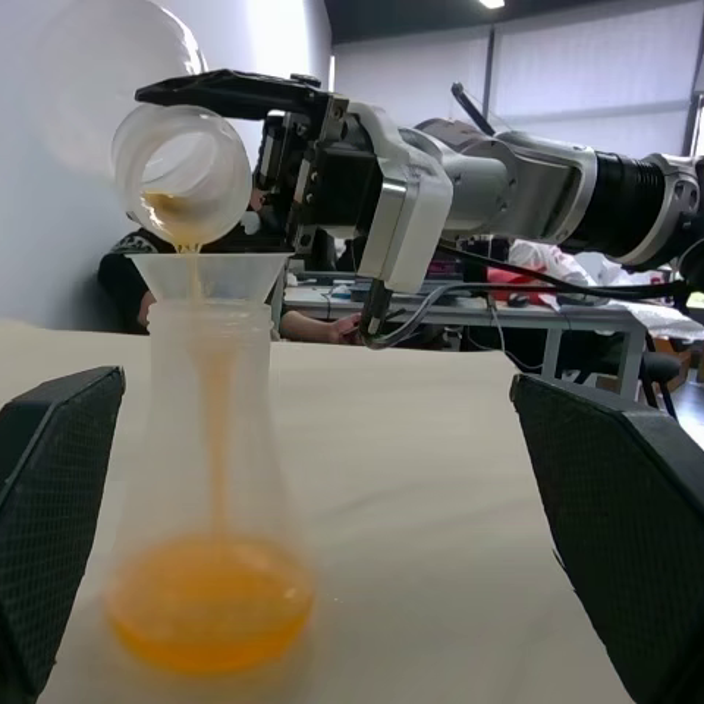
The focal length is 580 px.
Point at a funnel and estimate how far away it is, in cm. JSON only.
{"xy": [229, 277], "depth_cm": 19.8}
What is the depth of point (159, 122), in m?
0.216
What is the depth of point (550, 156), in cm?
31.3
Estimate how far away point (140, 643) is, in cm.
22.1
